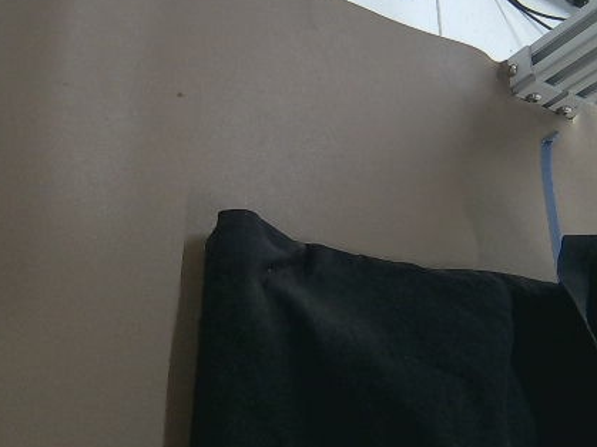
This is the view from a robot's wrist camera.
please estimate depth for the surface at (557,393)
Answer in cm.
The surface at (557,393) sits about 38.6 centimeters away.

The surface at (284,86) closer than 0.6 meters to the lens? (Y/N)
Y.

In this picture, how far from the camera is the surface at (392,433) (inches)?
12.9 inches, roughly.

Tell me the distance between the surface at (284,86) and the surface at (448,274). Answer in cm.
Around 14.8 centimeters, point to point.

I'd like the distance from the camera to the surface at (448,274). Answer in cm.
It's 39.6 centimeters away.

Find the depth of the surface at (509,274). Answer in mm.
It's roughly 430 millimeters from the lens.

